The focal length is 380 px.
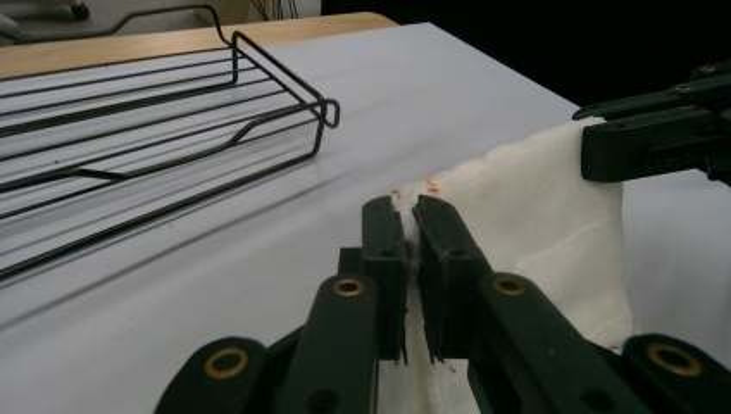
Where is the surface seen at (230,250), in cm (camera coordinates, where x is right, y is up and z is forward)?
(-7.1, -2.3, 19.5)

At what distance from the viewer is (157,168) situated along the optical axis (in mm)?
224

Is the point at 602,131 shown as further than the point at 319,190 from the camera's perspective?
No

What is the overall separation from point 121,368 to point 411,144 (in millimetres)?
234

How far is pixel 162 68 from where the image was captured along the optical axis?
30.4 cm

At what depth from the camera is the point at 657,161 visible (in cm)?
14.2

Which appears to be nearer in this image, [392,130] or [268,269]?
[268,269]

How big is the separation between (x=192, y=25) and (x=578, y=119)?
1973 millimetres

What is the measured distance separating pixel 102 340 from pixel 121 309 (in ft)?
0.05

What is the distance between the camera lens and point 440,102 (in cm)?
36.2

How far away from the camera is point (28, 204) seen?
19.1 cm

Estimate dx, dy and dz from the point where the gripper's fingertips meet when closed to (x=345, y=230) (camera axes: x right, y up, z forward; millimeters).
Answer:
(-22, -6, 109)

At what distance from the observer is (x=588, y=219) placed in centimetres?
14.6

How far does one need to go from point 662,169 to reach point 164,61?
349 mm

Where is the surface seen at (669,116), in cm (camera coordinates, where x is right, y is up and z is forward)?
(11.3, 3.4, 13.8)

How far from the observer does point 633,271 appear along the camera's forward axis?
0.25 meters

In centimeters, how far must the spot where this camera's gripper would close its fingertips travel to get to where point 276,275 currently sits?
9.9

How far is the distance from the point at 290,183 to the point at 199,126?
8.3cm

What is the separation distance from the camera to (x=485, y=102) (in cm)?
38.2

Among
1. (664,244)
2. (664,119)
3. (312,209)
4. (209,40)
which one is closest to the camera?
(664,119)

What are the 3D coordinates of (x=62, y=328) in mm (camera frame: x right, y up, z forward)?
(-125, -50, 152)

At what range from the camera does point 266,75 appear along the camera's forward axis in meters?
0.33

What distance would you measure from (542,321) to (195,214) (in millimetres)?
198

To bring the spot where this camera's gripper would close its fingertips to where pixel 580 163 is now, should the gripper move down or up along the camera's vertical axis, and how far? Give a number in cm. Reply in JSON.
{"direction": "up", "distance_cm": 2.5}

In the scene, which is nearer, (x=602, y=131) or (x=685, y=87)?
(x=602, y=131)

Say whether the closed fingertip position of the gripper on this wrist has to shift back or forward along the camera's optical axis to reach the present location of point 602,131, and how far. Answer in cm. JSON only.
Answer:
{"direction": "forward", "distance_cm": 2.7}

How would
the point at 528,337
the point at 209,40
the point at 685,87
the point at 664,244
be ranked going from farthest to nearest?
the point at 209,40 > the point at 664,244 > the point at 685,87 > the point at 528,337
